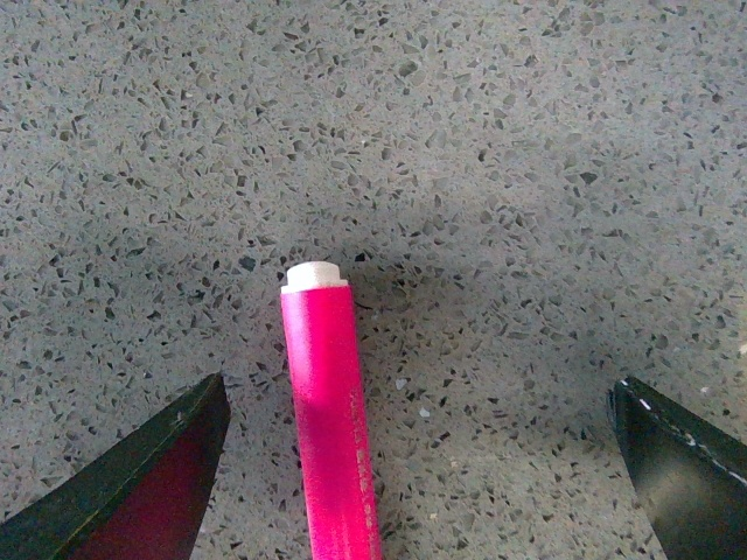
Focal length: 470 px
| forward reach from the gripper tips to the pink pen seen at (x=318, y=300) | 0.7cm |
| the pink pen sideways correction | 1.9cm to the left |
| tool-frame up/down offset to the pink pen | 1.9cm up |
